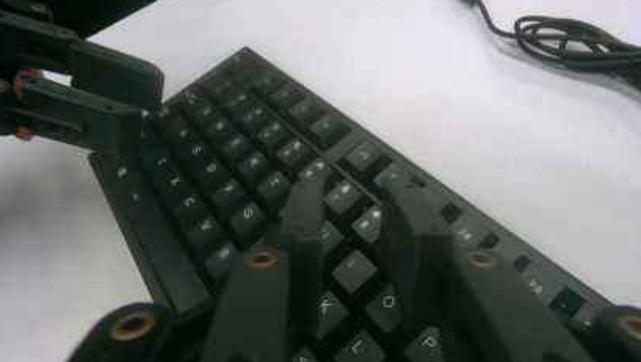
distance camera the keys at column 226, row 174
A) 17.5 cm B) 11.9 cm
A
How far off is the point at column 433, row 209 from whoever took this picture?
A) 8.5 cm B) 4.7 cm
A
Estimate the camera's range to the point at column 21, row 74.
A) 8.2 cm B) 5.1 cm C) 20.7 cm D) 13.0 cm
D
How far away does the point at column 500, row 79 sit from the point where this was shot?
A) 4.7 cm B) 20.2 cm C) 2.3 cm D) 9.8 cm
B
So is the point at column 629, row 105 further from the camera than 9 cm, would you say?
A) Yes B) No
A
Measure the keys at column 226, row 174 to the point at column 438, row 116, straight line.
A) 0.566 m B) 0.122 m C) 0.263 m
B
